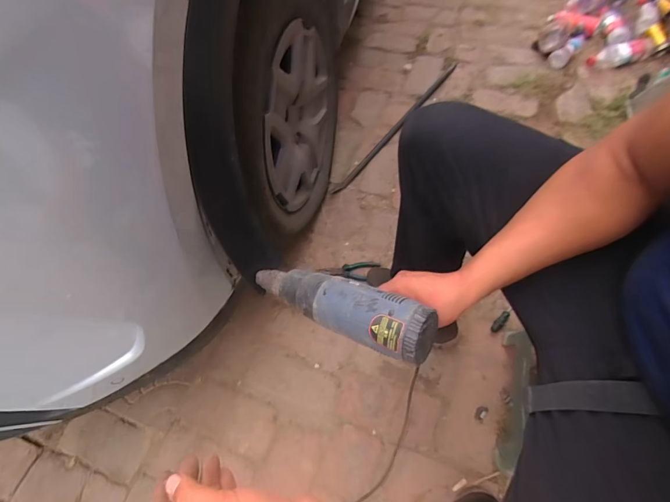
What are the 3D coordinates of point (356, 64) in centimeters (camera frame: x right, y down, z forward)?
(8.5, -75.2, 148.5)

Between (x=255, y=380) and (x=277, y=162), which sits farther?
(x=255, y=380)

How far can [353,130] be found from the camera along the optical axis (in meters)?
1.301

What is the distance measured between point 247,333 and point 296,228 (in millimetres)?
306

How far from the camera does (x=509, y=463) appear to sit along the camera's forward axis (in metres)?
0.763

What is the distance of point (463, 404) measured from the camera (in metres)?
0.833

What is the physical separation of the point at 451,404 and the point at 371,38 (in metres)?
1.460

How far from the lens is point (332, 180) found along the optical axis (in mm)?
1178

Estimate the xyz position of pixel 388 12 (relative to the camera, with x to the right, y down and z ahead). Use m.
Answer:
(0.241, -1.083, 1.675)

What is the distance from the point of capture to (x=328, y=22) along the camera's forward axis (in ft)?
3.156

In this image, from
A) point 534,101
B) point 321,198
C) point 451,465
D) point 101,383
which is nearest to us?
point 101,383

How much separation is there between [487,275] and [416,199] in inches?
7.41

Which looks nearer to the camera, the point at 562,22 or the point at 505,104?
the point at 505,104

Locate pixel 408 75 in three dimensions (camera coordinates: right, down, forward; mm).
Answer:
(285, -681, 1430)

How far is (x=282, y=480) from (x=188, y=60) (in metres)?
0.812

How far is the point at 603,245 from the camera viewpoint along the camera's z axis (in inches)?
17.97

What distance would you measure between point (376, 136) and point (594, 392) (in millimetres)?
1058

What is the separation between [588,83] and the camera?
129.2 centimetres

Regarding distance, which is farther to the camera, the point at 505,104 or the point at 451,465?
the point at 505,104

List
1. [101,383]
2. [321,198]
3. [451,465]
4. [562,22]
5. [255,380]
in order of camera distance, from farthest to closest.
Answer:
[562,22], [321,198], [255,380], [451,465], [101,383]

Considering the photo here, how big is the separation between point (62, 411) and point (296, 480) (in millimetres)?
473

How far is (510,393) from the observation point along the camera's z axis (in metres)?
0.830

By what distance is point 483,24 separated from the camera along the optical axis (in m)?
1.593
